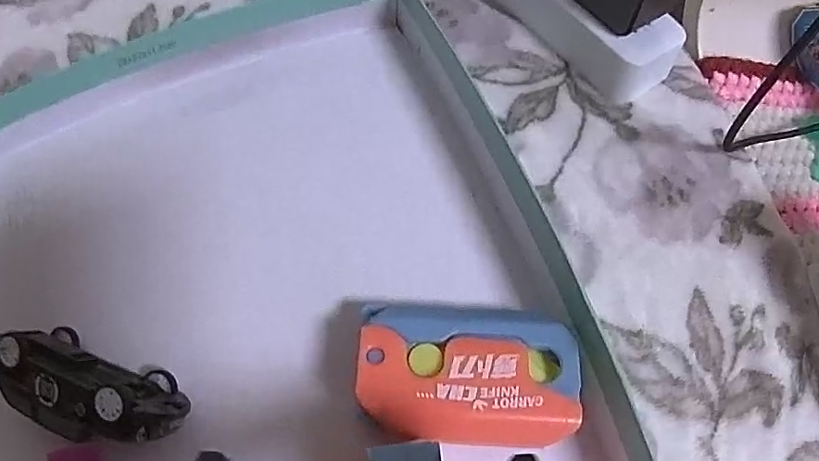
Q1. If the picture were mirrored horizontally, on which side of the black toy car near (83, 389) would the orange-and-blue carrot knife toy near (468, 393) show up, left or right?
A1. left

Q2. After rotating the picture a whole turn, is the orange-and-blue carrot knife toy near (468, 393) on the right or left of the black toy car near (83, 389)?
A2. right

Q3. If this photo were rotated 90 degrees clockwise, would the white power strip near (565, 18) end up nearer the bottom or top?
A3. bottom

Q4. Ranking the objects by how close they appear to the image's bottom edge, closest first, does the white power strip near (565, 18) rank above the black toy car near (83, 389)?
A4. no

